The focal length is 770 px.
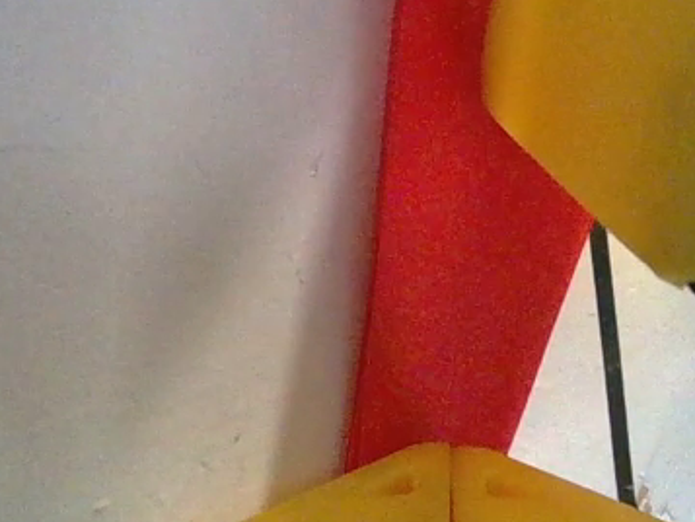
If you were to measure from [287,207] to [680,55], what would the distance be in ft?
0.140

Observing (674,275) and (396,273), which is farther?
(396,273)

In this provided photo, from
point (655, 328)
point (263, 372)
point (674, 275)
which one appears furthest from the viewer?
point (655, 328)

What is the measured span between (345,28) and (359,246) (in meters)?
0.025

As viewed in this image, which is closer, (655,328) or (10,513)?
(10,513)

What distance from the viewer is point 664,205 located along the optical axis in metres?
0.062

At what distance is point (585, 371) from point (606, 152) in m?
0.052

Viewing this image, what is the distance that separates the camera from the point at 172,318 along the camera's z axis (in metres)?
0.078

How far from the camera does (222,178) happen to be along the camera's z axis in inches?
3.13

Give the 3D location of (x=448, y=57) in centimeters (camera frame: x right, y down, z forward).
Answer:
(1.2, -2.4, 8.8)

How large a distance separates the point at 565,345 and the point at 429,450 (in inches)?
1.18

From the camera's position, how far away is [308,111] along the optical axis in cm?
8.4

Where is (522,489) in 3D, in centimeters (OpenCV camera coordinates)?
(1.8, 2.3, 7.9)

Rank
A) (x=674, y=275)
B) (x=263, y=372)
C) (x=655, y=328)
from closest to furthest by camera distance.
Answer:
(x=674, y=275) < (x=263, y=372) < (x=655, y=328)

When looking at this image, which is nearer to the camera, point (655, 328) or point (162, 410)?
point (162, 410)

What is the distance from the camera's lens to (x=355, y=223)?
0.289ft

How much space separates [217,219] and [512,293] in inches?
1.56

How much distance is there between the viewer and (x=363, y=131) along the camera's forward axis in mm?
88

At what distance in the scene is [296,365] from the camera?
0.086m

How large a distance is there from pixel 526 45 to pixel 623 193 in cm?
2.1

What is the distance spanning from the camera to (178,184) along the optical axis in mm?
77

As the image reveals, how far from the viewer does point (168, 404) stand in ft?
0.259

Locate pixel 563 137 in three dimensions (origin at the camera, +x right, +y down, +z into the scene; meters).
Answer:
(0.021, -0.012, 0.073)
